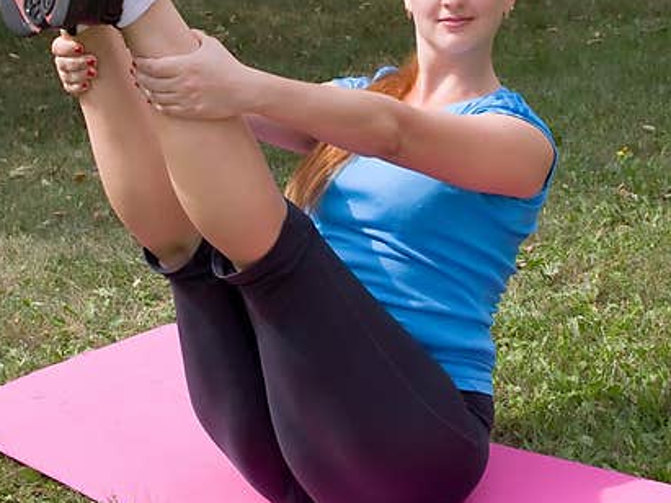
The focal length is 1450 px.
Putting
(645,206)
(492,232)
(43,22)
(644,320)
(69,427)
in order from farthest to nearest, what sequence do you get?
(645,206), (644,320), (69,427), (492,232), (43,22)

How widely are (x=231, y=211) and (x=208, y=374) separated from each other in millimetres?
550

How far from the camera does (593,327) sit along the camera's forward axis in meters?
4.73

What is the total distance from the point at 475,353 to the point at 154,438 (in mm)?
1051

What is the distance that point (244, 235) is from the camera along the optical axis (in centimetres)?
274

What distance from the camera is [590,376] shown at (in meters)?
4.36

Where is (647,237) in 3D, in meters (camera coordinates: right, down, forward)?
(1.19, -0.05, 5.53)

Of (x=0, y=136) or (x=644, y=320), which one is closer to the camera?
(x=644, y=320)

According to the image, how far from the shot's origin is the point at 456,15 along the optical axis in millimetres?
3190

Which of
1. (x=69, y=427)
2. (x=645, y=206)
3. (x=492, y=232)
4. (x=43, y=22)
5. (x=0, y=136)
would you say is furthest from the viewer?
(x=0, y=136)

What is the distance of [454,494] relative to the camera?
10.7ft

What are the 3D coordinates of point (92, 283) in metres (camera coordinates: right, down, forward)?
(-0.91, 0.12, 5.45)

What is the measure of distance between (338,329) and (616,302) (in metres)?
2.30

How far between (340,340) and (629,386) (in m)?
1.64

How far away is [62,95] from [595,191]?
3.92m

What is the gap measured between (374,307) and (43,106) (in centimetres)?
590

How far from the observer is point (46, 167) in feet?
23.6

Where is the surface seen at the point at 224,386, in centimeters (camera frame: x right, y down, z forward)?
(-24, 29, 312)

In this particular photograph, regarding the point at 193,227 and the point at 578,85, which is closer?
the point at 193,227

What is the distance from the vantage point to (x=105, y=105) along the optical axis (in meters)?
2.96

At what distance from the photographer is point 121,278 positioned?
549 cm

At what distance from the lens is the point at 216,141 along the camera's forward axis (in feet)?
8.94
